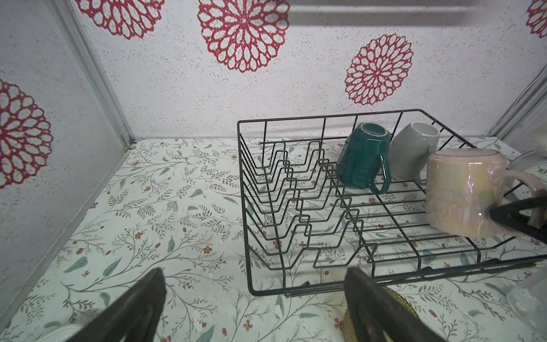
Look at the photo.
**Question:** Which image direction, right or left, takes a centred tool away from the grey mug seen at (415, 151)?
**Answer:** left

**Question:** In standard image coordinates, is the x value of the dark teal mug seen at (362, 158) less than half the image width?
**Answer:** no

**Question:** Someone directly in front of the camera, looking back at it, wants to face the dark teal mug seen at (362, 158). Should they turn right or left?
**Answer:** left

